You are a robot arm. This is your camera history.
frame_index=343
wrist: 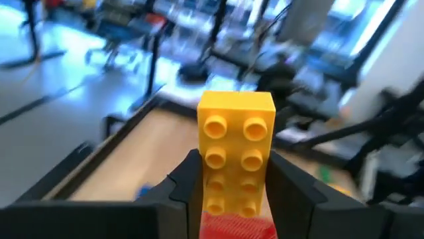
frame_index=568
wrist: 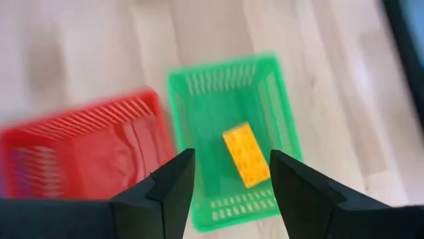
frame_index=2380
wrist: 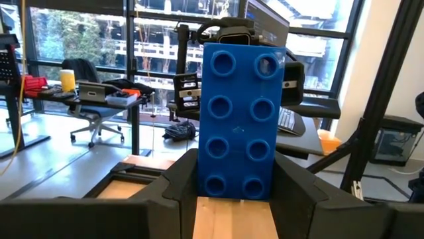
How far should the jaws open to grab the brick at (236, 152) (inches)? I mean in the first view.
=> About 1.2 inches.
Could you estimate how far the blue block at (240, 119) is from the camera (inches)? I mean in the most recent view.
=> It's roughly 3.4 inches from the lens.
